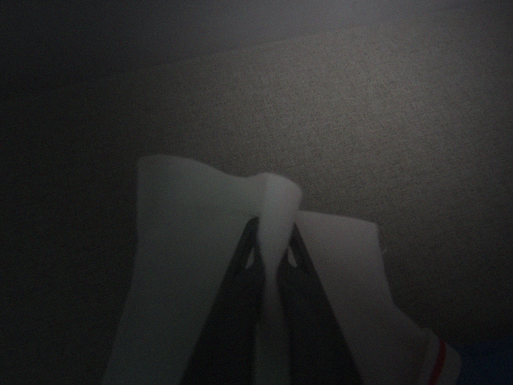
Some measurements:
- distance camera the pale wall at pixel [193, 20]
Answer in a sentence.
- From where the picture was taken, the pale wall at pixel [193, 20] is about 12.2 in away.
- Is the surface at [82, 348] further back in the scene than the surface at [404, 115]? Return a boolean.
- False
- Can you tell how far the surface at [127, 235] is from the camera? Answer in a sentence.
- The camera depth at the surface at [127, 235] is 6.8 in.
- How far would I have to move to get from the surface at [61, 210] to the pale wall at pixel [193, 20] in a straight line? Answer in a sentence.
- The distance separating the surface at [61, 210] and the pale wall at pixel [193, 20] is roughly 8.9 in.
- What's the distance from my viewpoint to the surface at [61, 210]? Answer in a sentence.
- By my estimate, the surface at [61, 210] is 7.1 in from the camera.
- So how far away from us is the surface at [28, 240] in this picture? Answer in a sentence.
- Seen from the camera, the surface at [28, 240] lies at a depth of 6.9 in.
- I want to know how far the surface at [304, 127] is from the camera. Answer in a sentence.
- Relative to the camera, the surface at [304, 127] sits at a depth of 7.5 in.
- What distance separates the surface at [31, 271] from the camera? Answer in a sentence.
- Seen from the camera, the surface at [31, 271] lies at a depth of 6.7 in.
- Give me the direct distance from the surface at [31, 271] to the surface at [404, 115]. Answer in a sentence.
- The real-world distance between the surface at [31, 271] and the surface at [404, 115] is approximately 8.9 in.
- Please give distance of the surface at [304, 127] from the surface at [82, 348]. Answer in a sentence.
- The segment joining the surface at [304, 127] and the surface at [82, 348] has a length of 6.4 in.
